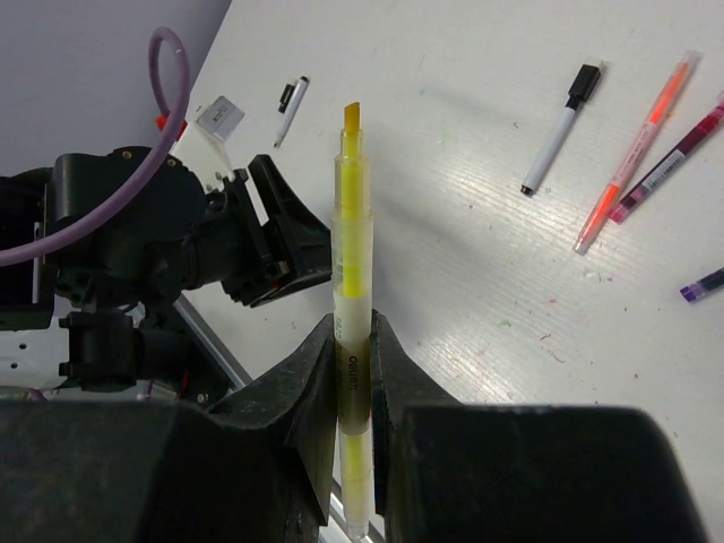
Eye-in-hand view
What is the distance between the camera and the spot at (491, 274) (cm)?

36.2 cm.

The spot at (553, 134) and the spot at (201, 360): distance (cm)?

45.4 cm.

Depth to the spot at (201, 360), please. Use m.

0.540 m.

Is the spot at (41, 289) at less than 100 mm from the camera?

No.

